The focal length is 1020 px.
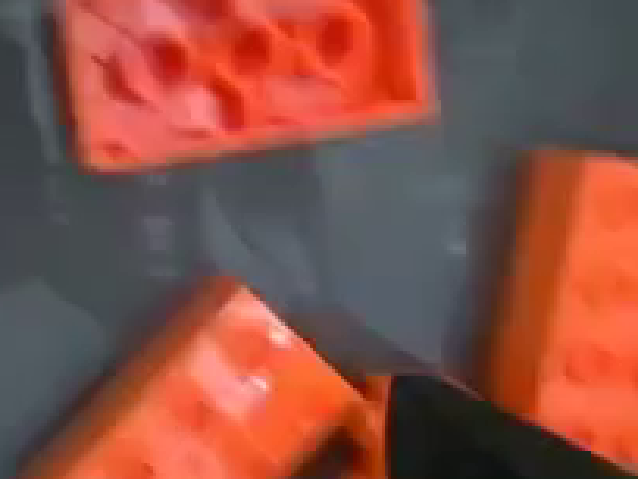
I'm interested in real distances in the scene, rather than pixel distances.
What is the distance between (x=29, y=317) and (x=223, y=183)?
0.157ft

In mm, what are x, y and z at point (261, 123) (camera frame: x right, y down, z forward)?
(-11, -20, 182)

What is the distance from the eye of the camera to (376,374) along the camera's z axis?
227mm

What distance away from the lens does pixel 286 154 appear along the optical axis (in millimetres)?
211

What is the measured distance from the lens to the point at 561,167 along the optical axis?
21.6cm

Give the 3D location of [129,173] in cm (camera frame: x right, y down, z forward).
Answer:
(-3.8, -1.3, 20.1)

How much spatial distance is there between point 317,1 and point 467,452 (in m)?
0.106

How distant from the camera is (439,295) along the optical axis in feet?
0.752

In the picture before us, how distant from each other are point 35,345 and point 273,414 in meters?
0.049

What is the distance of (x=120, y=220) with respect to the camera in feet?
0.662

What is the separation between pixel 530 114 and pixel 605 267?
0.038m

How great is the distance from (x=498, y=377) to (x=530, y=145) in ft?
0.162

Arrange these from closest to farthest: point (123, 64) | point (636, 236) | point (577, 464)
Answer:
1. point (577, 464)
2. point (123, 64)
3. point (636, 236)

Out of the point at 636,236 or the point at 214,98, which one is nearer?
the point at 214,98

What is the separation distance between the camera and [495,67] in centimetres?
22.6

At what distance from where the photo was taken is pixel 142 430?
0.186 metres

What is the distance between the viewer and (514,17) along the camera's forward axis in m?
0.226

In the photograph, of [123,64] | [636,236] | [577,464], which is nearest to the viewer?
[577,464]

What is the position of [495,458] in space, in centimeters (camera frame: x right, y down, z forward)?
(1.4, 1.8, 8.9)

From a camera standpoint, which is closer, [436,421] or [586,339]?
[436,421]

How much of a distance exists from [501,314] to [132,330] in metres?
0.077

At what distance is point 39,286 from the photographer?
0.197 meters

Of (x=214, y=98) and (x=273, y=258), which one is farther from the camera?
(x=273, y=258)
